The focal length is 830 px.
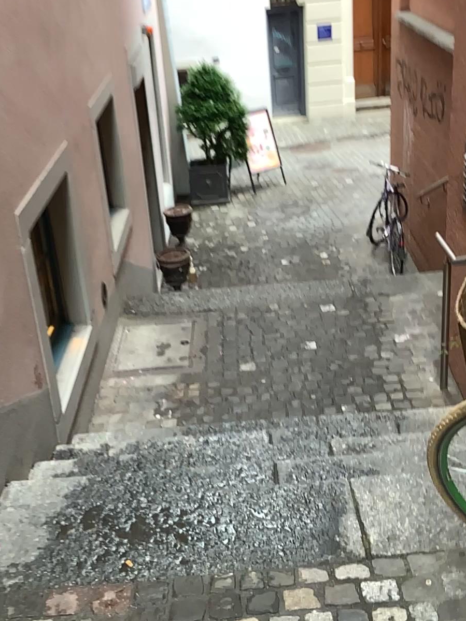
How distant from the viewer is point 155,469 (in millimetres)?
3169

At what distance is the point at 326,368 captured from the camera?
5.00 metres

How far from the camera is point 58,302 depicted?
14.7 feet

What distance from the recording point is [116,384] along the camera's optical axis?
16.1ft

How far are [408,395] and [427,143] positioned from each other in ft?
4.69

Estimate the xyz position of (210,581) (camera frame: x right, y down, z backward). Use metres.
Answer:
(-0.06, 0.77, -2.41)

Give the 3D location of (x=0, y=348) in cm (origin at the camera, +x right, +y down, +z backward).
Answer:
(-88, 14, -320)

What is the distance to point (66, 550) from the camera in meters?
2.60

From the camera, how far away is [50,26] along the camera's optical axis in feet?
14.4

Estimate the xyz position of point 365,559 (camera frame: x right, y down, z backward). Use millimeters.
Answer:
(385, 718, -2435)

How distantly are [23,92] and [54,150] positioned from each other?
62 centimetres

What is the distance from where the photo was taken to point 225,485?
9.71ft

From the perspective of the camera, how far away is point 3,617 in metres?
2.35

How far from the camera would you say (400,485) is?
113 inches

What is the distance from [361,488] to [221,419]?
1.67 meters
